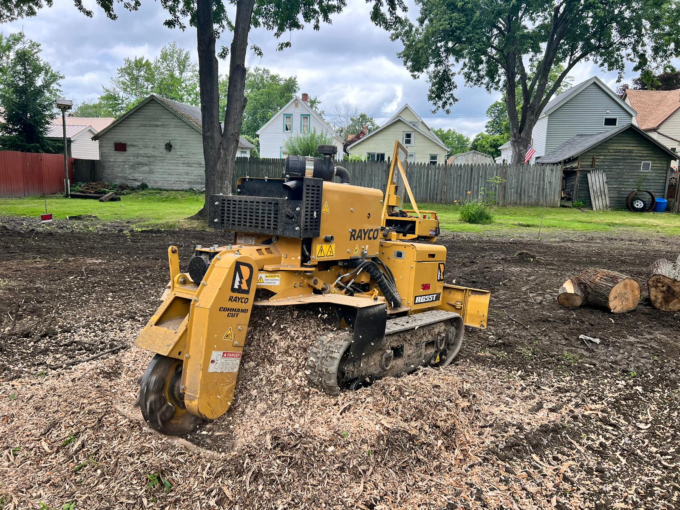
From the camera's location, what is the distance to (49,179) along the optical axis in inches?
1084

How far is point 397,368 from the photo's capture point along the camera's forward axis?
4.79 meters

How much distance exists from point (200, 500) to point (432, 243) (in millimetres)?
4456

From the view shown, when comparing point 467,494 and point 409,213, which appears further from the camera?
point 409,213

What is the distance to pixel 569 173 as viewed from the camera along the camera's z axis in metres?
28.0

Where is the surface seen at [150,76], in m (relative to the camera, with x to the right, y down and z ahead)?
(-24.70, -23.26, 65.75)

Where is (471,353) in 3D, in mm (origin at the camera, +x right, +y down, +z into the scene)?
(1603, 1199, 6156)

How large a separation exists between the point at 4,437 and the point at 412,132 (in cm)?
4403

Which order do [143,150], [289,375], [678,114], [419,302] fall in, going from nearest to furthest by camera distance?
1. [289,375]
2. [419,302]
3. [143,150]
4. [678,114]

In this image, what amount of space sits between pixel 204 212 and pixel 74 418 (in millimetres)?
13899

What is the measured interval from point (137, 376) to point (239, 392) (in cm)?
145

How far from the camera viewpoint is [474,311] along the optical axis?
20.6 ft

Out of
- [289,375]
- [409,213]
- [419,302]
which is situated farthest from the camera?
[409,213]

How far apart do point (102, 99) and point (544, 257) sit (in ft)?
228

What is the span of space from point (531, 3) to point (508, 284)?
2163 centimetres

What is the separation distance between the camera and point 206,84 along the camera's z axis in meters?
16.2

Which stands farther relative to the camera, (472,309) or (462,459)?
(472,309)

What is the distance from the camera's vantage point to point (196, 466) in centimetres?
343

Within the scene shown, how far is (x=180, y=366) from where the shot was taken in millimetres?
3979

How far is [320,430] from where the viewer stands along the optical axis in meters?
3.64

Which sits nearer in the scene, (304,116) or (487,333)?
(487,333)

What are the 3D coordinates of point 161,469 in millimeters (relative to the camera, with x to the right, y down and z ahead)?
(-1206, 1450, 3416)

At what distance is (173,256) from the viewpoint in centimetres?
440
